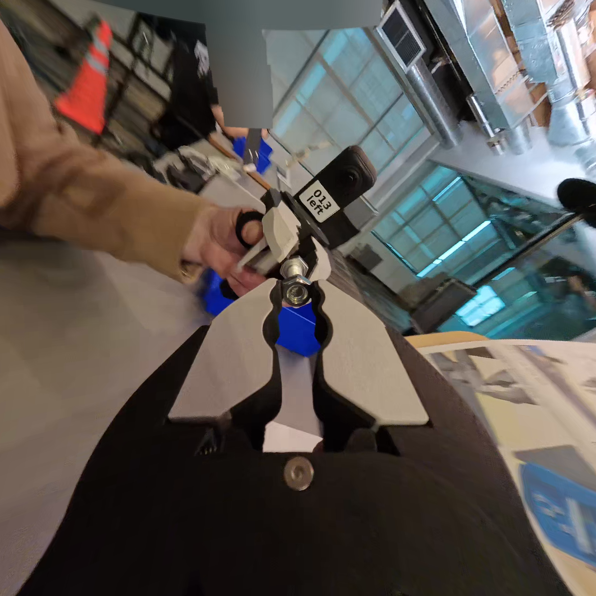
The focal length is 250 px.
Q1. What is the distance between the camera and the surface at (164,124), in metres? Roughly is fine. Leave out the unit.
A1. 1.93

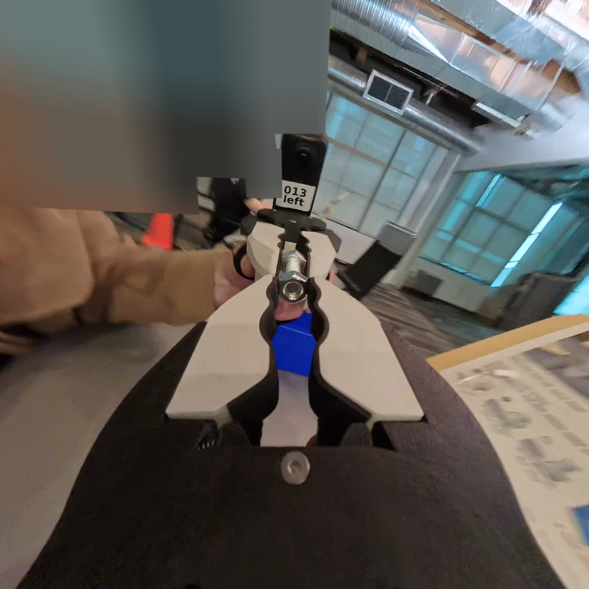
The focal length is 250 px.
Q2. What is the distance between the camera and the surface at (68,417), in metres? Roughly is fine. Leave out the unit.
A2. 0.28

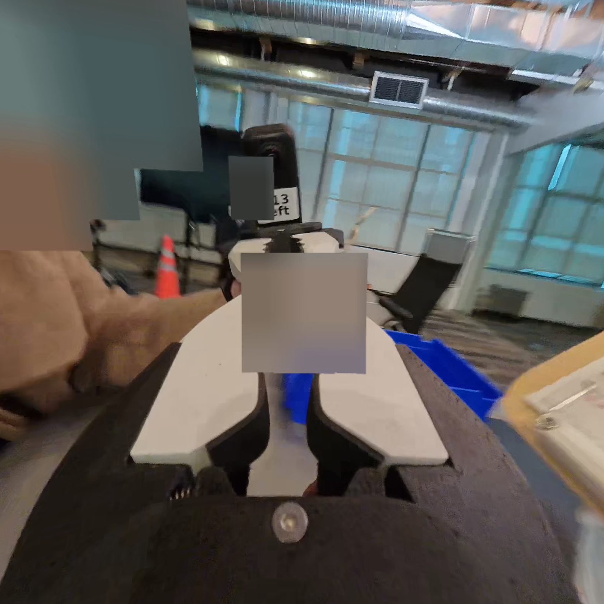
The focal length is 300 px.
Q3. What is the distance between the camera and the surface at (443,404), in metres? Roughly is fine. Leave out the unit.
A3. 0.08

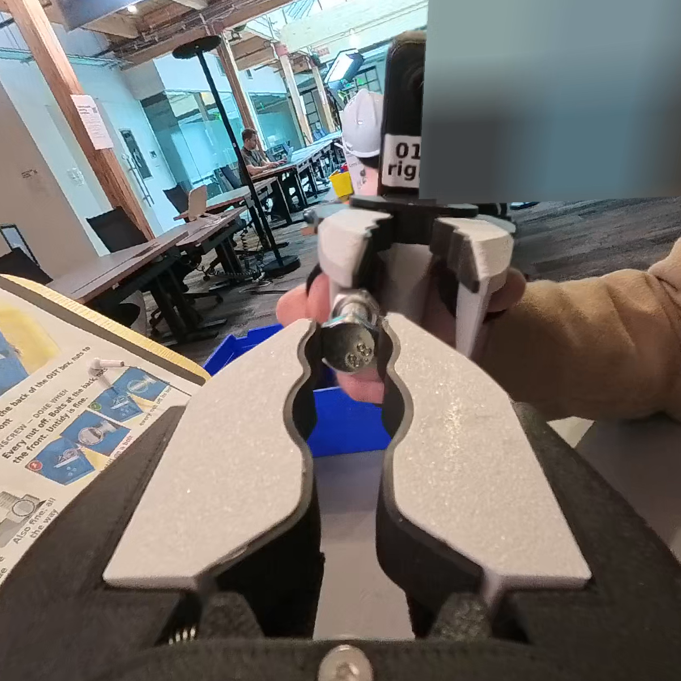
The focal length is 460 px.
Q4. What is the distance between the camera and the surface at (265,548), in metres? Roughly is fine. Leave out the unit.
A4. 0.07

